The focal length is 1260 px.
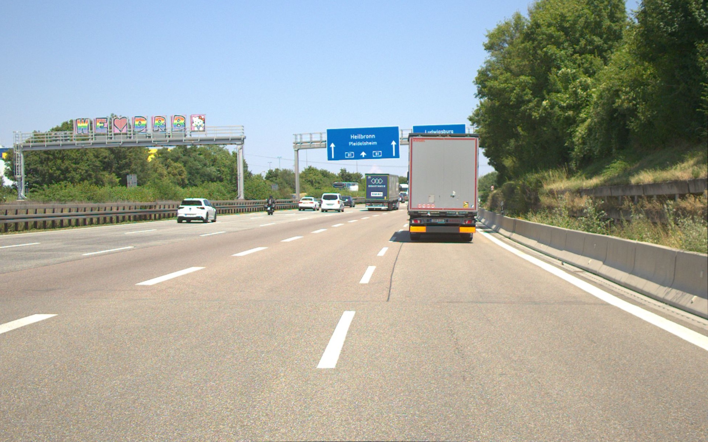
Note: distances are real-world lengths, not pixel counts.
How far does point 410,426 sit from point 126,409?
2.15m

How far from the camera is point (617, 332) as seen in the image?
50.2 feet

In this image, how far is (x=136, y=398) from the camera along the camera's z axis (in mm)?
9941

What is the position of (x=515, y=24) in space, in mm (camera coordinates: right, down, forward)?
(8725, -10162, 67139)

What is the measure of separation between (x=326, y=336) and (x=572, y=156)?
4633 cm

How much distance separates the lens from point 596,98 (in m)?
52.4

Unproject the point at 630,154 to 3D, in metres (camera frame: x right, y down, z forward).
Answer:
(9.70, -2.13, 44.04)

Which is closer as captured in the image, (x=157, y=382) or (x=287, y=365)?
(x=157, y=382)

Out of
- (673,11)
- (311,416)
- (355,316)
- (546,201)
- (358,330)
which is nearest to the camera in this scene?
(311,416)

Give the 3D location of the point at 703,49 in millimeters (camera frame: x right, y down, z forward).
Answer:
(8751, -4141, 31408)

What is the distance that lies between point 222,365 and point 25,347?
257 cm

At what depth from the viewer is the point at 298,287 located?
22599 mm

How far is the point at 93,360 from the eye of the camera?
40.4 feet

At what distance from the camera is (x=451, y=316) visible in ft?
56.3

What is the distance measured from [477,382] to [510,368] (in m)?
1.04

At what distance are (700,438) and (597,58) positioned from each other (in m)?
49.2

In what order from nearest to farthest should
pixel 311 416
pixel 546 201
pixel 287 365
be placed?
pixel 311 416
pixel 287 365
pixel 546 201

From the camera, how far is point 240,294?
813 inches

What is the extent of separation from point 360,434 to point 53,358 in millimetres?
4845

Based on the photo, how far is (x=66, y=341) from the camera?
13837 millimetres

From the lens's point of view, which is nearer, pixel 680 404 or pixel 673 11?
pixel 680 404

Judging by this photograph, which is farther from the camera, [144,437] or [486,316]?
[486,316]

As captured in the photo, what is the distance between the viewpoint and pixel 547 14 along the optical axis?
5903 cm
